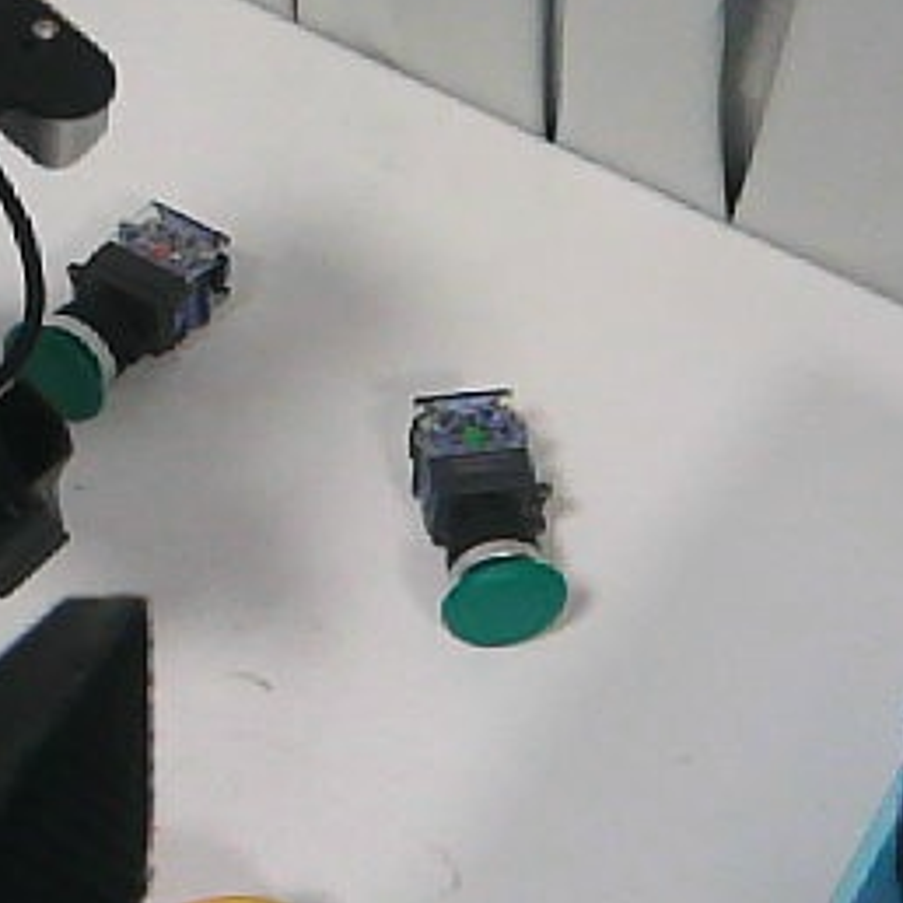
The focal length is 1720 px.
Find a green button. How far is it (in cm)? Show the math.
Location: (512, 596)
Edge pixels: (442, 602), (565, 602)
Size in the image = 565 - 442 = 123 px
Real size ≈ 3.7 cm
Distance = focal length × real size / size in the image = 1720 × 3.7 / 123 = 51.7 cm
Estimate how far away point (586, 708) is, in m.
0.52
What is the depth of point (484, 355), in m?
0.60
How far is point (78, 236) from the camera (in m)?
0.62
